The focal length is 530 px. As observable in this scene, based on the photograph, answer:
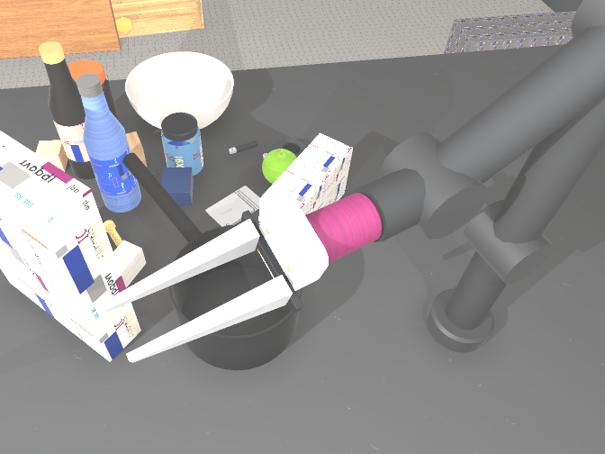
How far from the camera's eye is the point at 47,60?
2.353ft

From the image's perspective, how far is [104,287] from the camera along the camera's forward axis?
0.59 meters

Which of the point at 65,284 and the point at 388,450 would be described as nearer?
the point at 65,284

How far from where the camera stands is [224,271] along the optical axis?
30.55 inches

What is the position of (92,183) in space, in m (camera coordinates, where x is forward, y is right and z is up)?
(0.873, -0.353, 0.073)

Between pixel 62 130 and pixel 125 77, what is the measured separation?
6.019 feet

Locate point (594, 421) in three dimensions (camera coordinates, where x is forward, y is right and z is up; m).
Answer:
(0.680, 0.366, -0.243)

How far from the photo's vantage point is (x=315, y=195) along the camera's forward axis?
2.491 ft

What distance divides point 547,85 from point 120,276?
0.47m

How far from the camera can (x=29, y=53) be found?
2513 mm

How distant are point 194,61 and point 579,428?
859 mm

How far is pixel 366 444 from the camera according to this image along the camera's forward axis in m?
0.64

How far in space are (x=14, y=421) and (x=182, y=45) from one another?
2365 millimetres

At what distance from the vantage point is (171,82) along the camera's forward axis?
3.333ft

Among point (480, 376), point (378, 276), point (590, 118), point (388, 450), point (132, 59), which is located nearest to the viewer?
point (590, 118)

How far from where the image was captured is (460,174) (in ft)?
1.44
